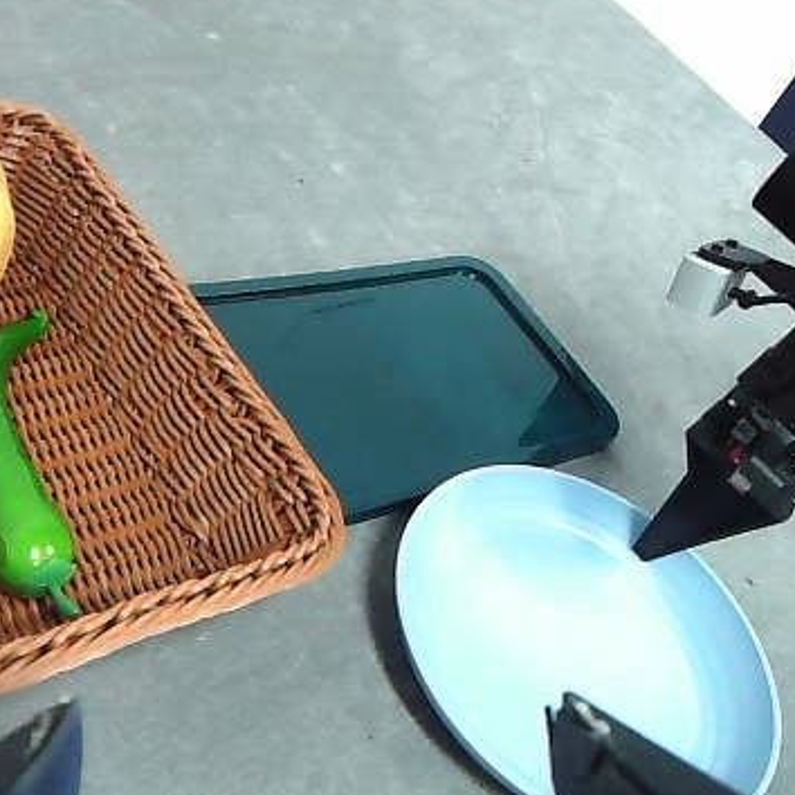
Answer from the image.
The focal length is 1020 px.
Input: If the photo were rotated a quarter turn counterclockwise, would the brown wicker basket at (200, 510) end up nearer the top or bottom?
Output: Bottom.
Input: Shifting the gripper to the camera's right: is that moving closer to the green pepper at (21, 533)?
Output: No.
